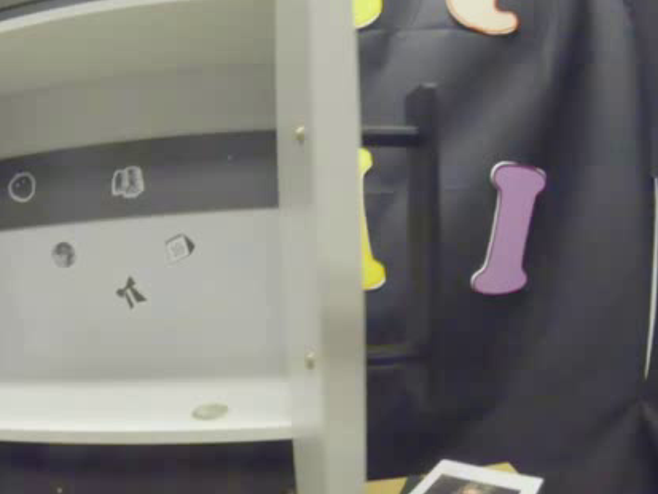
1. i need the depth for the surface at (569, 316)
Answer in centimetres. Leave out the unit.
96.1
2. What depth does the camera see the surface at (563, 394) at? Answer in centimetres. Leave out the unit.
97.7
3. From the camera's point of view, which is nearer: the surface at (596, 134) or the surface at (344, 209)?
surface at (344, 209)
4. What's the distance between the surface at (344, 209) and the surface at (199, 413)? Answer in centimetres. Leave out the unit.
37.6
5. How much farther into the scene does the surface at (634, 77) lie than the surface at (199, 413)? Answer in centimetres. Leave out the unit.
44.1
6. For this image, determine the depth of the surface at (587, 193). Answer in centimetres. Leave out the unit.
94.3
